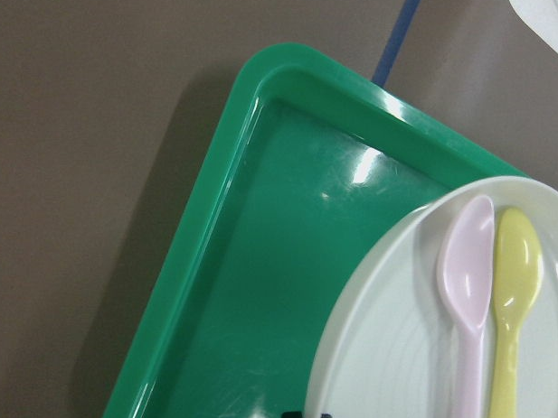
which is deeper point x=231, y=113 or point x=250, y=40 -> point x=250, y=40
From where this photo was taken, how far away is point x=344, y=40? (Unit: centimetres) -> 27.0
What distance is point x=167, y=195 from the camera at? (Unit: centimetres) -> 23.4
